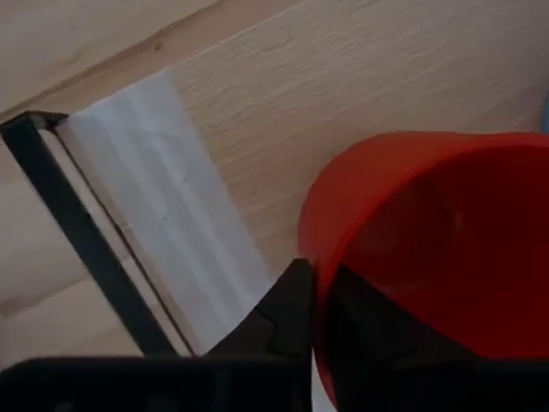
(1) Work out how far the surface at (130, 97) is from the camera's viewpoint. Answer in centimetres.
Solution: 16.5cm.
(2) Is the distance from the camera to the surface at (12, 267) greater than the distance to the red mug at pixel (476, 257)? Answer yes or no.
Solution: Yes.
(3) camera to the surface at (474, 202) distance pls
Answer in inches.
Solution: 6.0in.
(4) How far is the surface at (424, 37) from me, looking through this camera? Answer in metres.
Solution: 0.174m.
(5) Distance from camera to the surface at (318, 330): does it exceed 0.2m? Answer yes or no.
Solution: No.
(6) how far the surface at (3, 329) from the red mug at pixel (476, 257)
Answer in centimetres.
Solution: 35.8cm.
